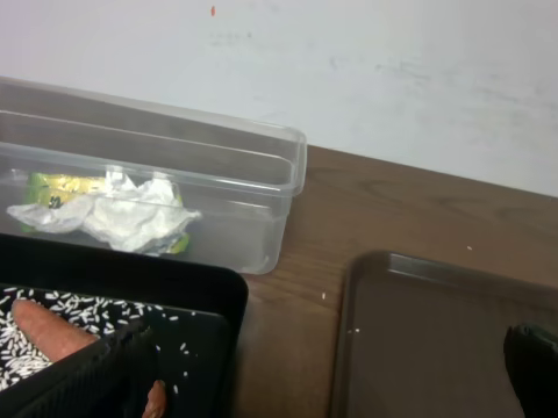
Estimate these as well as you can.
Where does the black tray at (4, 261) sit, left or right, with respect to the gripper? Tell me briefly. Hmm, left.
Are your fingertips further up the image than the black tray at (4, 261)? No.
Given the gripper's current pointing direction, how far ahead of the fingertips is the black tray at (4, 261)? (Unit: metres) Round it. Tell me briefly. Close to 0.16 meters.
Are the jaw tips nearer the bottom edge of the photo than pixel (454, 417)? No.
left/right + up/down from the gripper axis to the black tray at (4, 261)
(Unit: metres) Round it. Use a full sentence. The gripper should go 0.24 meters to the left and 0.08 meters down.
